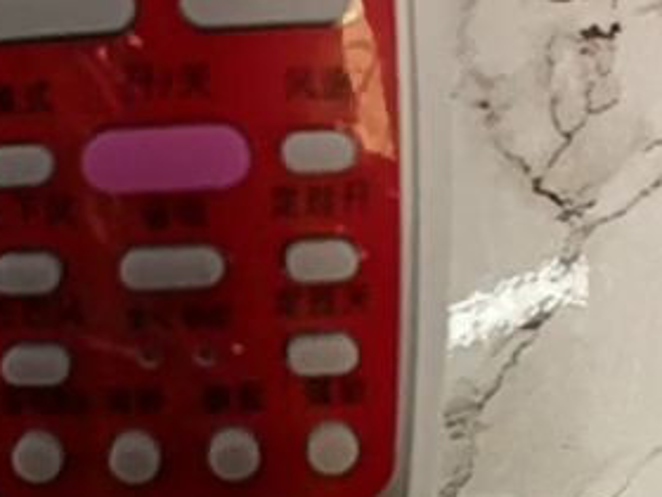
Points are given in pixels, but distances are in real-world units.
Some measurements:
### Straight-line distance, point column 410, row 396 to point column 100, row 457? Reply in plain English.
Straight-line distance, point column 410, row 396 to point column 100, row 457: 31 mm.

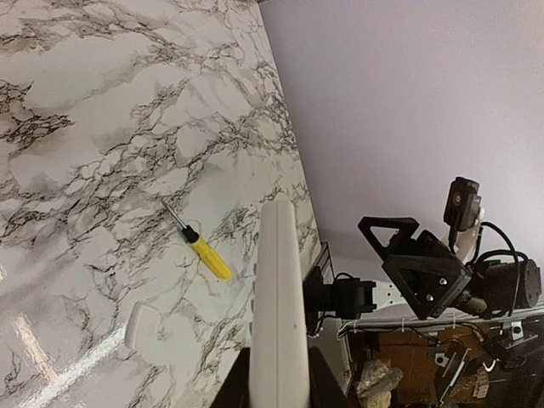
### Straight-line distance, point column 345, row 195 to point column 345, row 246? Reply in plain English.
Straight-line distance, point column 345, row 195 to point column 345, row 246: 151 mm.

